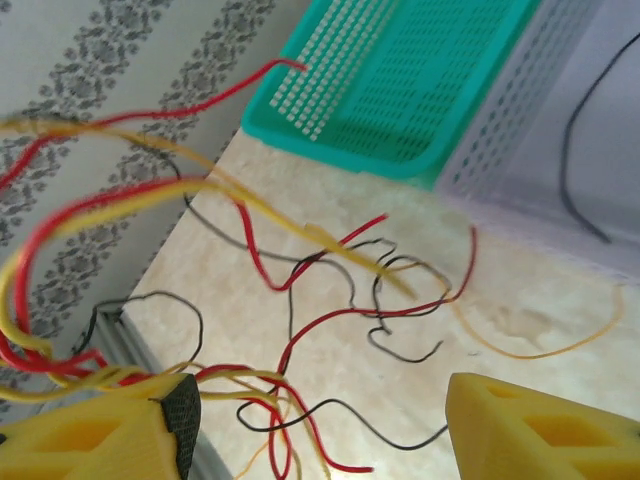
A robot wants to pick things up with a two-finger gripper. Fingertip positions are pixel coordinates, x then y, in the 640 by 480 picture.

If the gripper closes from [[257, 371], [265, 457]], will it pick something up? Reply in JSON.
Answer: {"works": true}

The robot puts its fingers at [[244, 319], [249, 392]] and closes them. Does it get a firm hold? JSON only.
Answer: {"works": false, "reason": "slips"}

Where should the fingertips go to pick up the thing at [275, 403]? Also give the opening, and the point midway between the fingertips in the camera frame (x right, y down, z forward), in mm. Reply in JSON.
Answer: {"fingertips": [[243, 419], [283, 359]], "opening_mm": 71, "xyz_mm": [-55, 141, 382]}

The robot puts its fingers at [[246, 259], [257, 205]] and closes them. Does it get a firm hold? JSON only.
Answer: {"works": true}

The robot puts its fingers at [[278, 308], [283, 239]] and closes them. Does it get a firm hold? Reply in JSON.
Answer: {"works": false, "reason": "misses"}

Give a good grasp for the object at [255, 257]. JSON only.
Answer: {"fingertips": [[249, 280], [258, 214]]}

